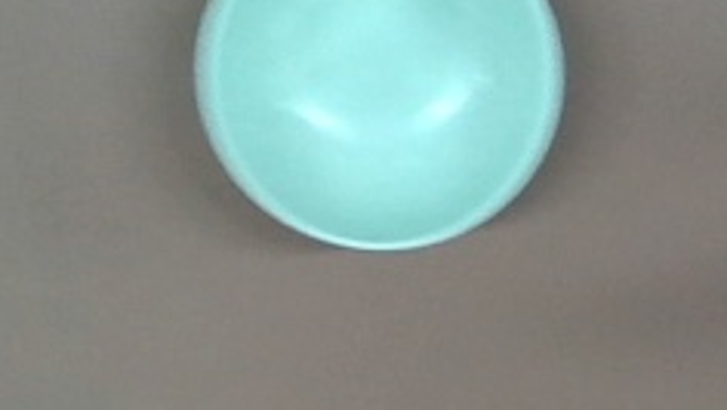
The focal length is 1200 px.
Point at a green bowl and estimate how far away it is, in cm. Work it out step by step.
Position in the image: (380, 44)
Edge pixels: (198, 72), (562, 72)
Apparent size = 562 − 198 = 364 px
True size ≈ 14.3 cm
Distance from the camera = focal length × true size / apparent size = 1200 × 14.3 / 364 = 47.1 cm
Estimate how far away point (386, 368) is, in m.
0.555
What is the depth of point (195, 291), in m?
0.532
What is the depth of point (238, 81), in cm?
48.2
